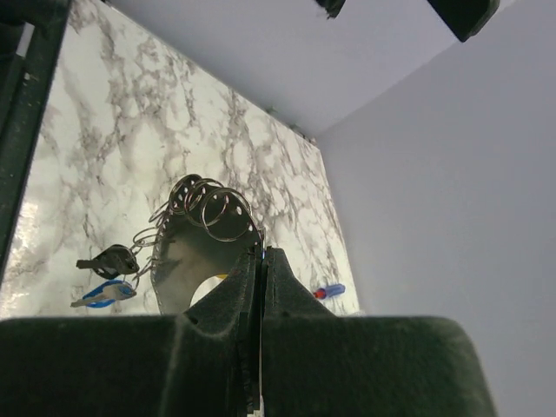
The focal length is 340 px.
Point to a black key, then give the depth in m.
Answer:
[109, 259], 0.373 m

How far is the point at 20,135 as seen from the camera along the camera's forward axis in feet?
1.321

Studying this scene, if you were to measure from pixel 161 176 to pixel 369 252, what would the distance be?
555mm

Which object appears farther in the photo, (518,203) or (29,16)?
(518,203)

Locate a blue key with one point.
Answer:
(104, 295)

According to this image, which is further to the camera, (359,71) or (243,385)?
(359,71)

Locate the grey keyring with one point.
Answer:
(174, 261)

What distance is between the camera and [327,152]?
1.054 metres

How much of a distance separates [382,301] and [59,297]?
66.9cm

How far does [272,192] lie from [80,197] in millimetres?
405

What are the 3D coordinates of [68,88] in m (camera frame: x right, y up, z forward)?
(-0.296, 0.171, 0.470)

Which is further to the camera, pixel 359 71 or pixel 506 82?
pixel 359 71

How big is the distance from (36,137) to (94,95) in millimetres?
122

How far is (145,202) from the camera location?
0.488 meters

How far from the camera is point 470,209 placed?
72.9 centimetres

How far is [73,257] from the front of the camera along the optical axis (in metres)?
0.382

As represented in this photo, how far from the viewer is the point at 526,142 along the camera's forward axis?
689 mm

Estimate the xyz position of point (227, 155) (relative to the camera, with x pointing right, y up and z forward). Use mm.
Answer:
(-107, 110, 683)

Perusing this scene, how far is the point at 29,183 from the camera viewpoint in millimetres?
380

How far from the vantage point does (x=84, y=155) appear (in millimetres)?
446
